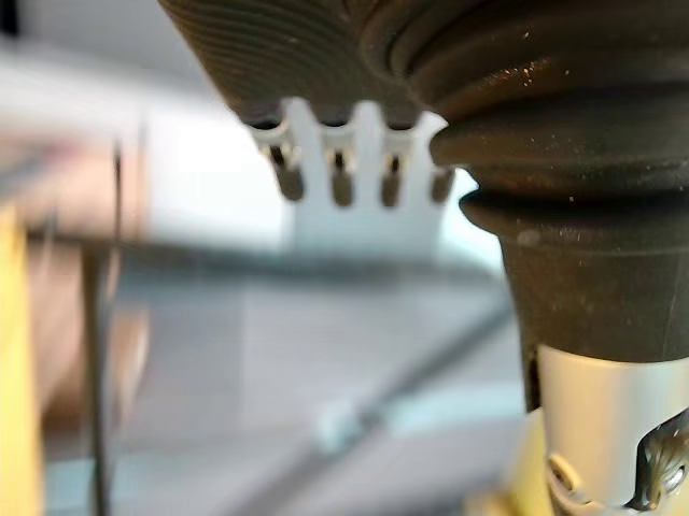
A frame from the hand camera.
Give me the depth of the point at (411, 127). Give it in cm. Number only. 11.7
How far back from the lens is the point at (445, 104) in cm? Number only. 6.5
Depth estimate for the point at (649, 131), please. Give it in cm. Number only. 4.6
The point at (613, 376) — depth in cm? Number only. 6.7
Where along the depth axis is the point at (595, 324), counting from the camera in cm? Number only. 6.4
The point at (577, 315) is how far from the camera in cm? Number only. 6.5
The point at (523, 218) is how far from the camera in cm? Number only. 6.3
